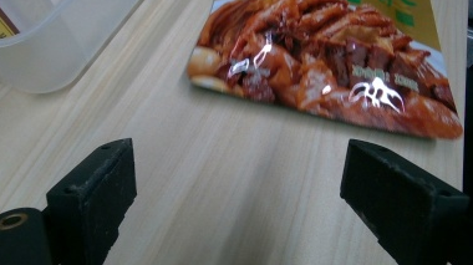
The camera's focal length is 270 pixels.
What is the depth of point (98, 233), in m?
0.069
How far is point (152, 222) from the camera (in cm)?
13.5
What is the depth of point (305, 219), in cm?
13.9
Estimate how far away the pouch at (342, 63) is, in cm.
17.3
